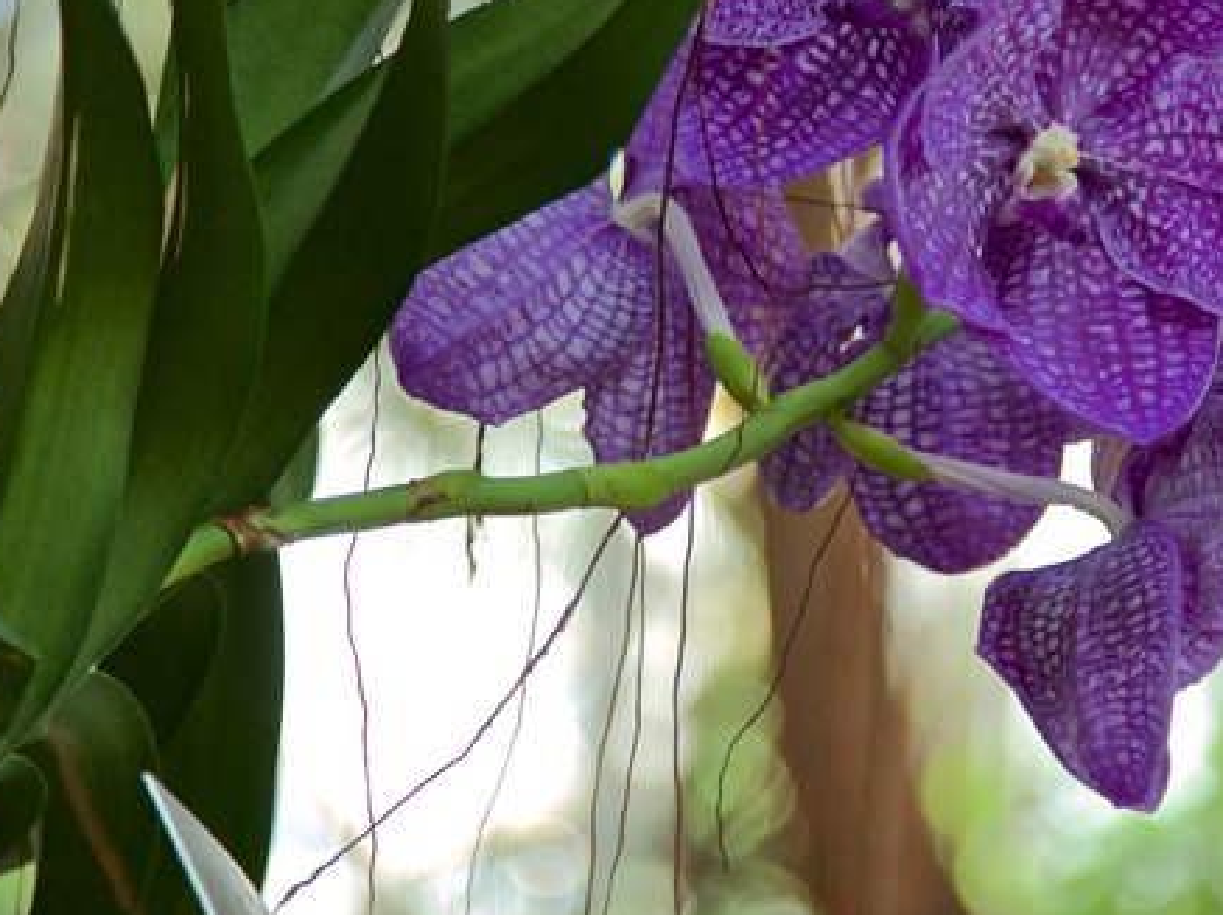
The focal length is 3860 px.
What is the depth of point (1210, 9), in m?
0.743
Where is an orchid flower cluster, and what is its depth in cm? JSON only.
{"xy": [1182, 130], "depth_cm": 74.8}
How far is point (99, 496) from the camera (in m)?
0.694
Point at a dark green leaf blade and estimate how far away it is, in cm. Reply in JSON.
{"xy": [68, 303], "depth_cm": 69.4}
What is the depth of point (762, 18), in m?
0.767
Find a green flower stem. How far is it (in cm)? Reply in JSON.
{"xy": [558, 482], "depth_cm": 71.8}
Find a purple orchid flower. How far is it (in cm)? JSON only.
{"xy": [1109, 169], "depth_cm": 74.7}
